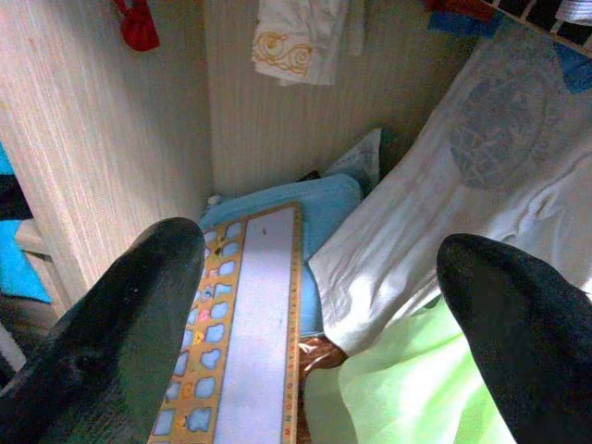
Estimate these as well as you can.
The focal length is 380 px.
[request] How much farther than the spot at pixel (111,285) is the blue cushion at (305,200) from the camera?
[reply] 52.7 cm
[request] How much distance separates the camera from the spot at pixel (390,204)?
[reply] 46.4 cm
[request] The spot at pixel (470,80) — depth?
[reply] 37.8 cm
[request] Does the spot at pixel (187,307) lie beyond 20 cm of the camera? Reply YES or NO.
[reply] NO
